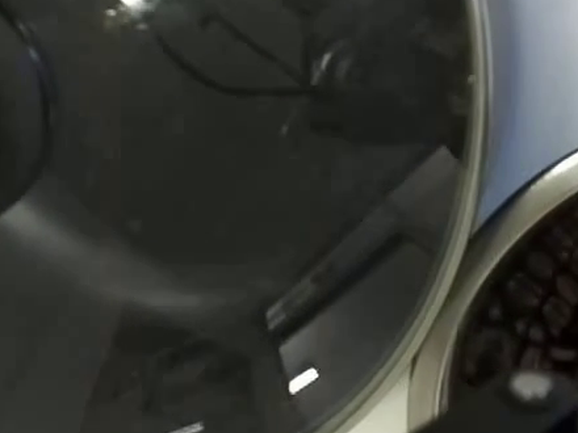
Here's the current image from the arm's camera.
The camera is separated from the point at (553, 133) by 325 mm.
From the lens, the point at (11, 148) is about 235 mm away.
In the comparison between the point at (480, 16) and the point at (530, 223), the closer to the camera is the point at (480, 16).
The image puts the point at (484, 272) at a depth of 286 mm.
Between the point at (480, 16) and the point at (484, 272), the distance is 99 mm.
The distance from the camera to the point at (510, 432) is 111 mm.
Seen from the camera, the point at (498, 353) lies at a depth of 311 mm.
